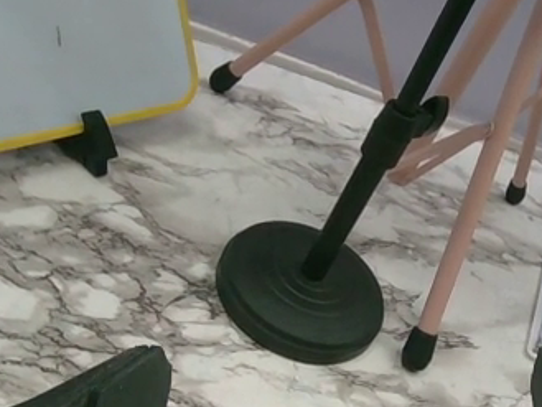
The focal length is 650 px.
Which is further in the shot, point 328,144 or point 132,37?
point 328,144

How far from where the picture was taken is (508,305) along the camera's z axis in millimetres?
495

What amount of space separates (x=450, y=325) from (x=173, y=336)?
0.669 feet

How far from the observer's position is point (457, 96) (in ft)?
1.55

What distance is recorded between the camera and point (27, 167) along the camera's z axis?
42.8 centimetres

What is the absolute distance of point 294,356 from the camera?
37.6 cm

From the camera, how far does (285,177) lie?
0.52 metres

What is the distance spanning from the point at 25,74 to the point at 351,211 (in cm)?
20.3

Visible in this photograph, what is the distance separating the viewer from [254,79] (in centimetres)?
62.3

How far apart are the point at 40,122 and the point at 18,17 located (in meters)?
0.06

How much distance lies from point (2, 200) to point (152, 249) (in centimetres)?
8.6

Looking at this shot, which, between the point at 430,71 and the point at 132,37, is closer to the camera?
the point at 430,71

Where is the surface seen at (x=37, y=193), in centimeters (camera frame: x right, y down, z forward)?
(-13.7, -0.4, 41.3)

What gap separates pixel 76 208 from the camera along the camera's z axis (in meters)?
0.41

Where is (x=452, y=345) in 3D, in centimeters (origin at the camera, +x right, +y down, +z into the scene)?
(12.7, 9.9, 43.5)

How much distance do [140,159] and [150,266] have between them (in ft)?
0.34

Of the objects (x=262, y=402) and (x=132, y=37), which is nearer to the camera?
(x=262, y=402)

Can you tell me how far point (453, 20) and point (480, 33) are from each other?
0.507 feet

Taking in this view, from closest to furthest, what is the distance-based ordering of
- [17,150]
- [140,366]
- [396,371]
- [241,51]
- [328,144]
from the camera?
1. [140,366]
2. [396,371]
3. [17,150]
4. [328,144]
5. [241,51]

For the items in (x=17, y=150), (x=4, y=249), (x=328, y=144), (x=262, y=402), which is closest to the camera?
(x=262, y=402)

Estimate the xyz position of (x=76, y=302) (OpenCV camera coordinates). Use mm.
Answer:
(-102, 54, 360)

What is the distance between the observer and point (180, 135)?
51.2 cm

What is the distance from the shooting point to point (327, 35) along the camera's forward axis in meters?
0.69
